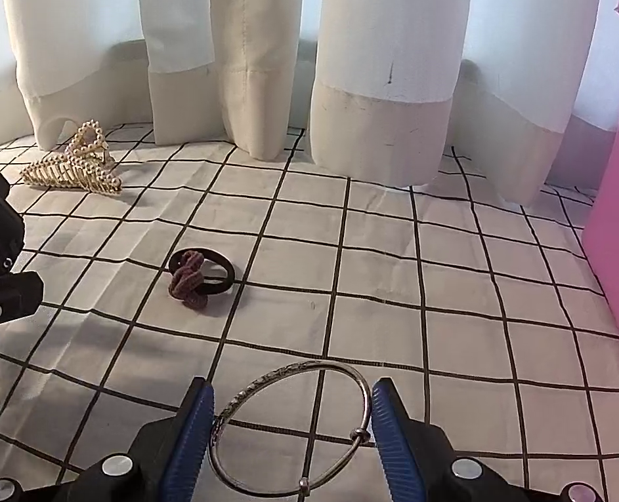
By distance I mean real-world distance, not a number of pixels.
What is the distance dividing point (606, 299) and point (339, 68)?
0.755 feet

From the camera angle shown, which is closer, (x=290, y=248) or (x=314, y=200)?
(x=290, y=248)

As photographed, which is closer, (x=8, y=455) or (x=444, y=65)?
(x=8, y=455)

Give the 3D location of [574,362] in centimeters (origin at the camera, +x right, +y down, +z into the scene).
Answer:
(14.3, 5.5, 17.7)

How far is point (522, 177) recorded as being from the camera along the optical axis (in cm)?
26.8

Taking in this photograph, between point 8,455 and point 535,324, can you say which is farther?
point 535,324

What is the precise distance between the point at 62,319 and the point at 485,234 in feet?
0.858

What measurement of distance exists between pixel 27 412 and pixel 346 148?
0.249m

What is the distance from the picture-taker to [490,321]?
197 millimetres

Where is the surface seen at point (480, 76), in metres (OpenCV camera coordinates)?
(0.146, -0.152, 0.302)

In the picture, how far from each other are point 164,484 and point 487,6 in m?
0.366

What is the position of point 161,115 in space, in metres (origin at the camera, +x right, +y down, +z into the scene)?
(-0.122, -0.117, 0.312)

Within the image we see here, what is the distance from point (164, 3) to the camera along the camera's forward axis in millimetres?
248

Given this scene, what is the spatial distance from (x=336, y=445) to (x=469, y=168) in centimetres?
26.3

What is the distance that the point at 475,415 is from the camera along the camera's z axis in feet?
0.508

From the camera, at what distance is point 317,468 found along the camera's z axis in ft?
0.443

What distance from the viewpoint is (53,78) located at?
27.7 centimetres

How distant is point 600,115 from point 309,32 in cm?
26.3

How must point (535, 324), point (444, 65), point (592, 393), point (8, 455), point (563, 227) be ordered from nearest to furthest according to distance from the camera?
point (8, 455) → point (592, 393) → point (535, 324) → point (444, 65) → point (563, 227)

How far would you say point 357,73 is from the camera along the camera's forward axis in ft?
0.790

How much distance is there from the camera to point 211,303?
0.195 meters

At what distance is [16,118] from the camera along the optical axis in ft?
1.160

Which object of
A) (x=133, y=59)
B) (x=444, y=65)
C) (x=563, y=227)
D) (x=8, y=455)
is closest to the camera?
(x=8, y=455)
